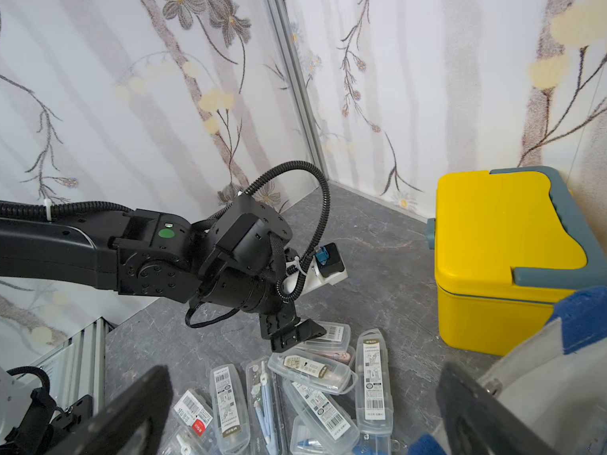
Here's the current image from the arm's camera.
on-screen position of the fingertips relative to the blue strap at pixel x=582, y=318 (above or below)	below
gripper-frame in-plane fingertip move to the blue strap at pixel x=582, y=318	178 millimetres to the right; 34 millimetres down
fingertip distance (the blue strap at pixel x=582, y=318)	193 millimetres
